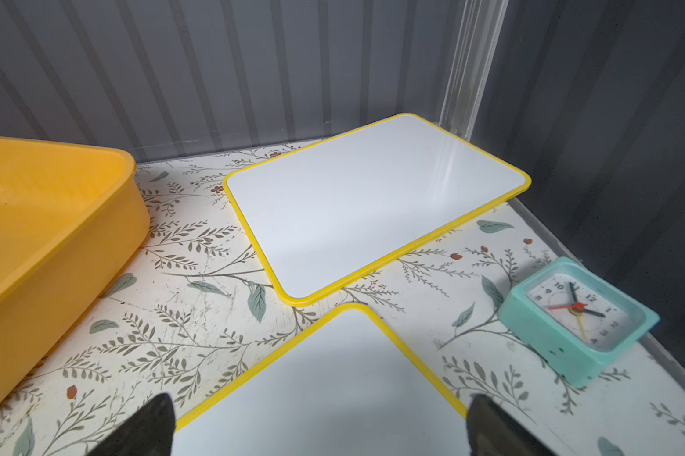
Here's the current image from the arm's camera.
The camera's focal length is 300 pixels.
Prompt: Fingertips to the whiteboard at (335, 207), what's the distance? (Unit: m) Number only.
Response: 0.240

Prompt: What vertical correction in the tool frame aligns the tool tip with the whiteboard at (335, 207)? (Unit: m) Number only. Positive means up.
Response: -0.022

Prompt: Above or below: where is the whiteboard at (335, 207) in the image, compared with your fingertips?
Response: above

